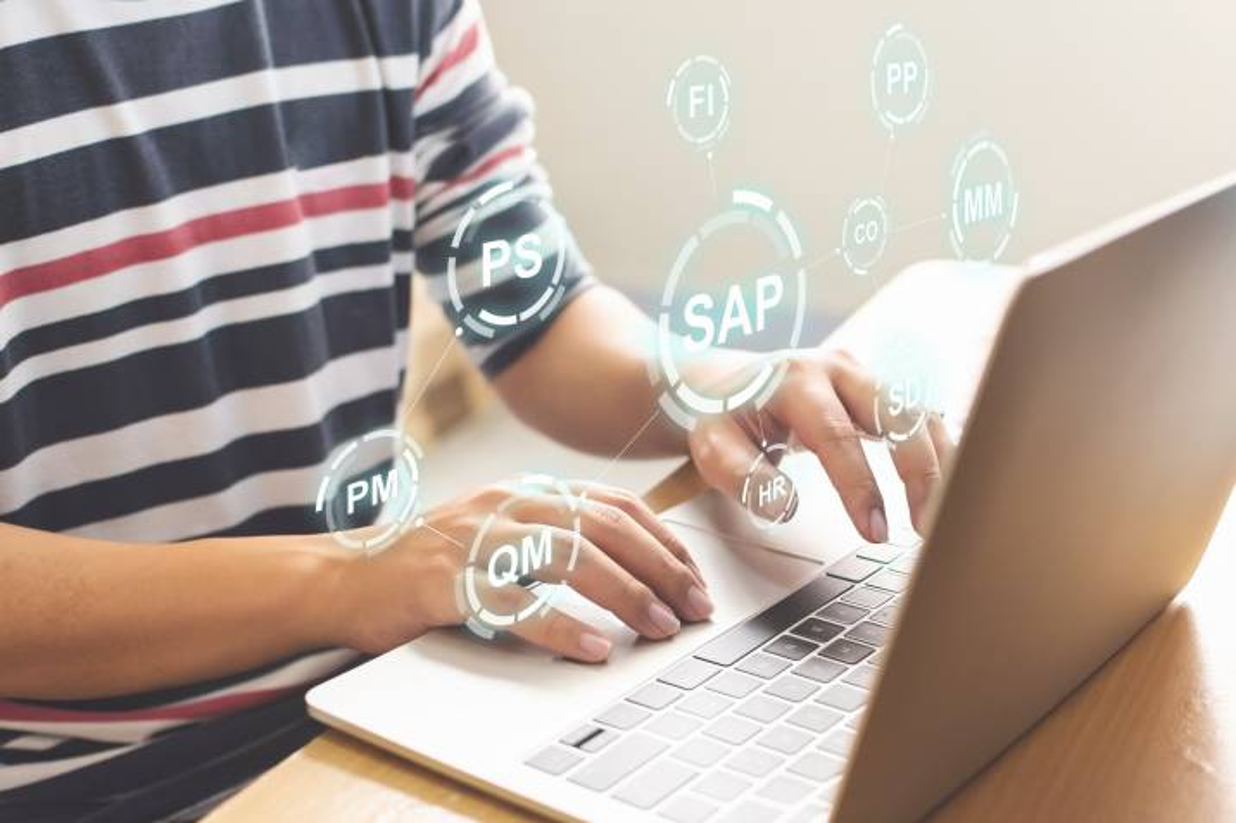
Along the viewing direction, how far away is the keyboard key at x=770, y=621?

~878 millimetres

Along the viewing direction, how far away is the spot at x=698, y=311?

~998 millimetres

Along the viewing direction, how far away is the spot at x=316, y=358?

~1043 millimetres

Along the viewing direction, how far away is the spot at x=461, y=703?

~826 millimetres

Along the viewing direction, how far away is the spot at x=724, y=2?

~1304 millimetres

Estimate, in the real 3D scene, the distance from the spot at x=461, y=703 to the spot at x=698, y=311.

~250 millimetres

